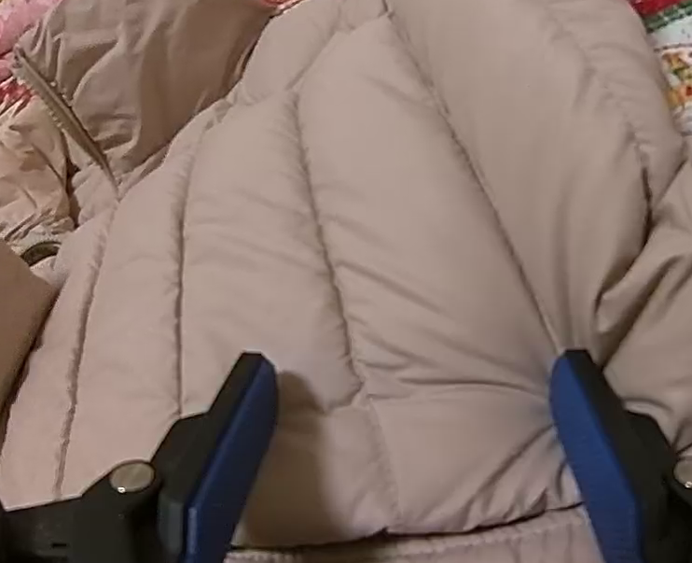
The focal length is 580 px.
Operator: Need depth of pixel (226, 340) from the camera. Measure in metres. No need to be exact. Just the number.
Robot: 0.15
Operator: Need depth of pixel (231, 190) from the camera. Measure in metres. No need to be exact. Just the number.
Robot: 0.18
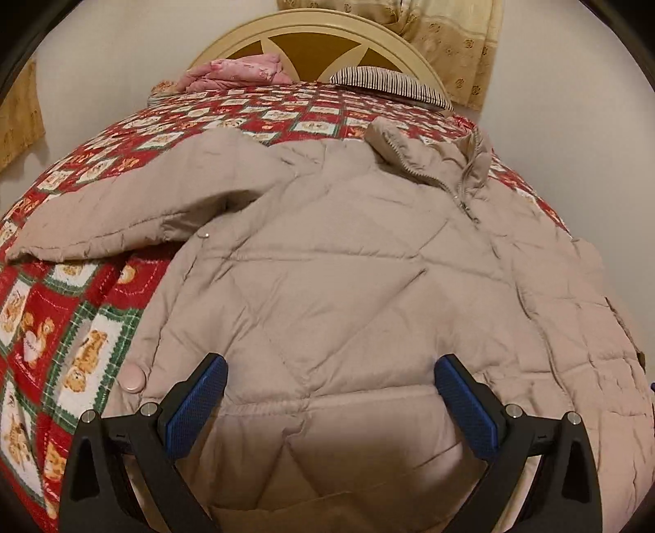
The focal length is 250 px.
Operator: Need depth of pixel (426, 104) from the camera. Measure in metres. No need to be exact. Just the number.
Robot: 0.99
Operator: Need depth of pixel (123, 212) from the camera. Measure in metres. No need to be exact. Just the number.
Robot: 0.16
